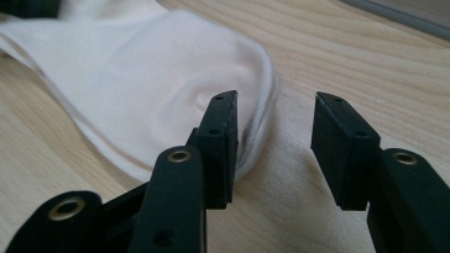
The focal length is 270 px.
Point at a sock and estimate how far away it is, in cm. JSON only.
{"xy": [135, 87], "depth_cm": 12.5}
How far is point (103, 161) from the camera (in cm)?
11.4
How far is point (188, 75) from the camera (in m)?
0.124
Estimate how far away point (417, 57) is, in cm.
14.2
